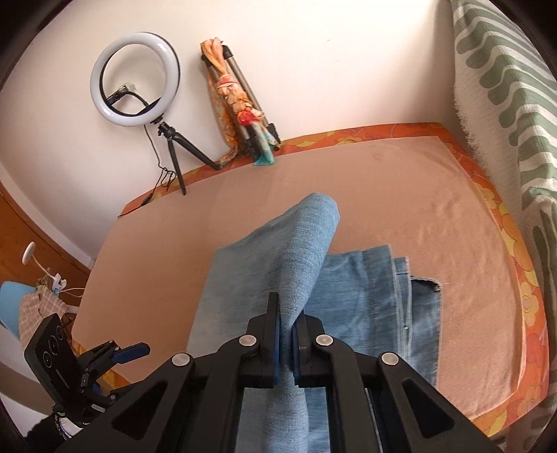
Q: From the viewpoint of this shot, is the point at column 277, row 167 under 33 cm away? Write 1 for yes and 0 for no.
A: 0
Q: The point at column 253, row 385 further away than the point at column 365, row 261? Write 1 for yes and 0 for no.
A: 0
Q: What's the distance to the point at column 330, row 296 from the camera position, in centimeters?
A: approximately 22.3 cm
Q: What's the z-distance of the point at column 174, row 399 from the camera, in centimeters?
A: approximately 4.5 cm
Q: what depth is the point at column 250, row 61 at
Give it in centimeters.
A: approximately 34.7 cm
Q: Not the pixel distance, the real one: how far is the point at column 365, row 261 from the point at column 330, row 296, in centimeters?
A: approximately 5.3 cm
